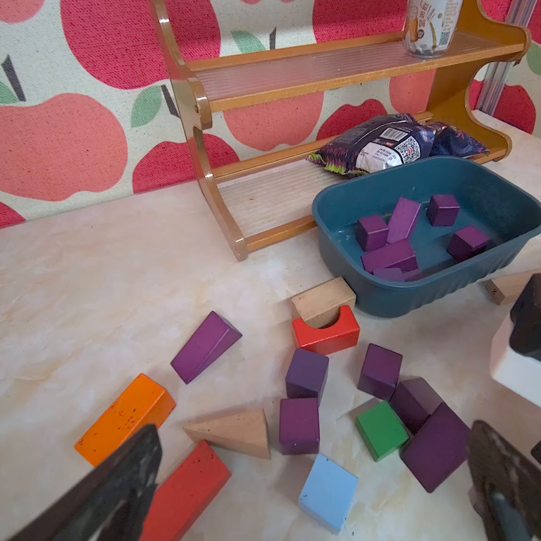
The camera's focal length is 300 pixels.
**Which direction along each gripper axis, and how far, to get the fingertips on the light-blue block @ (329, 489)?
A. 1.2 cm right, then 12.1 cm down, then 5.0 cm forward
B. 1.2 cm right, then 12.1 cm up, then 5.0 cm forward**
A

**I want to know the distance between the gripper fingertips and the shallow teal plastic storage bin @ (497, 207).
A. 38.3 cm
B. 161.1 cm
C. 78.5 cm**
A

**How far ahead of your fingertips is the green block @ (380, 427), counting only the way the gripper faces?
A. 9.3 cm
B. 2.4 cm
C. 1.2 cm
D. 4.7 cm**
A

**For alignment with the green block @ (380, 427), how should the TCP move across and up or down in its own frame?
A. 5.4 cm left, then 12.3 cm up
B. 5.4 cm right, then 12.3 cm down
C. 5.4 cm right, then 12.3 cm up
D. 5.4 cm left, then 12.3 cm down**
B

